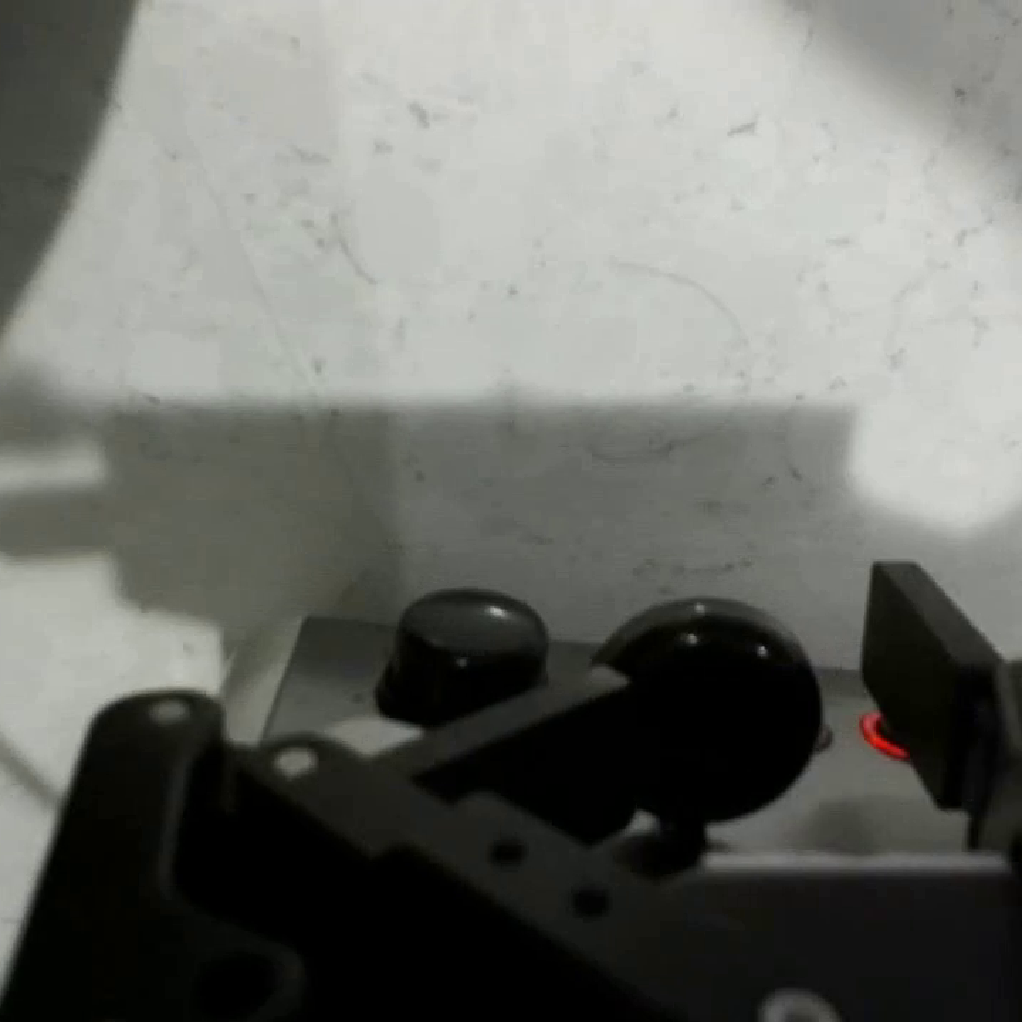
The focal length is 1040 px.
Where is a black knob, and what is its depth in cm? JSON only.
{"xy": [470, 650], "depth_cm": 13.5}
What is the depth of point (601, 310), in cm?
19.9
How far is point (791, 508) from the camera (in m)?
0.217
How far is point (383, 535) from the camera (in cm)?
21.6
